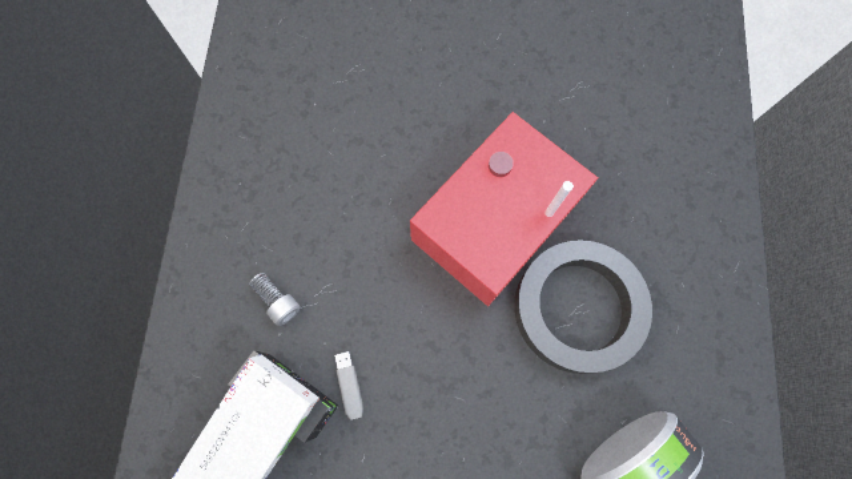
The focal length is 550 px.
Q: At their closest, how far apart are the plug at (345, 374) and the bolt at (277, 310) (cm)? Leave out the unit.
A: 5
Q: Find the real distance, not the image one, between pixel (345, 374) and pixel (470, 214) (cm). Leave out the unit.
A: 17
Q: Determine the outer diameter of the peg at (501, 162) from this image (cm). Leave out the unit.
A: 2
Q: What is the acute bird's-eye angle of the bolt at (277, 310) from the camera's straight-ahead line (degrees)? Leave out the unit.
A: 43
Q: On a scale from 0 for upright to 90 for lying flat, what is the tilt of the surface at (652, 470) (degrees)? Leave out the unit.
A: 83
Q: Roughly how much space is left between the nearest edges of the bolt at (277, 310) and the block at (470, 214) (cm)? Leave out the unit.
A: 11
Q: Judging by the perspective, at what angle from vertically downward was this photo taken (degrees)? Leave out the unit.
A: 16
